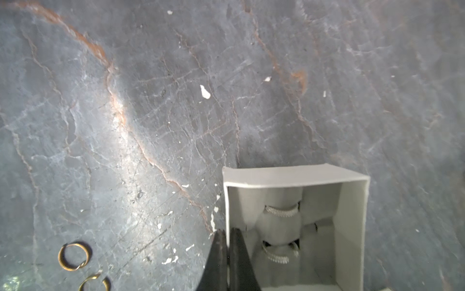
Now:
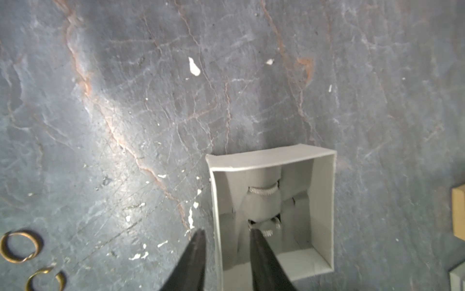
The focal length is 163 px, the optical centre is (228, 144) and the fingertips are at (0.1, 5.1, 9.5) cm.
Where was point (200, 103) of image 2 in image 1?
[212, 121]
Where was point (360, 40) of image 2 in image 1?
[345, 49]
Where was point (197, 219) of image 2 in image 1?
[218, 222]
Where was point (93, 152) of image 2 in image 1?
[129, 170]
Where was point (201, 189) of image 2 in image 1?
[220, 194]
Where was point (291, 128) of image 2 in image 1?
[294, 132]
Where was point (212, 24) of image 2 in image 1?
[216, 56]
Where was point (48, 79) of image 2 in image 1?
[94, 116]
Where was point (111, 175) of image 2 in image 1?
[144, 189]
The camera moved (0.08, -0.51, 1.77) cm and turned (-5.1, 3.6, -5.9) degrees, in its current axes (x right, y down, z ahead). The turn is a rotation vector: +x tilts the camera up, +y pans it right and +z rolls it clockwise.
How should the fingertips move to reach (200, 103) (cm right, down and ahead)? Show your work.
Match in image 1: (212, 121)
Lens distortion: small
With the camera's turn undone = (212, 121) rotated by (5.1, -3.6, 5.9) degrees = (205, 104)
Shift in x = 205 - 200 = 5 px, too small to triangulate
Estimated depth ≈ 11.1 cm
Right of the camera ≈ -1.9 cm
Down from the camera ≈ -2.6 cm
Offset = (right, down, depth) - fingertips = (-1.9, -2.6, 11.1) - (0.1, 5.1, 9.5) = (-2.0, -7.7, 1.6) cm
Between the fingers? no
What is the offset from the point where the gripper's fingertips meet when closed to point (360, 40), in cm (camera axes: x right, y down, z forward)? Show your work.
Match in image 1: (345, 49)
Lens distortion: small, but non-square pixels can throw off triangulation
Estimated depth ≈ 12.8 cm
Right of the camera ≈ 10.5 cm
Down from the camera ≈ -7.7 cm
Offset = (right, down, depth) - fingertips = (10.5, -7.7, 12.8) - (0.1, 5.1, 9.5) = (10.4, -12.8, 3.3) cm
Between the fingers? no
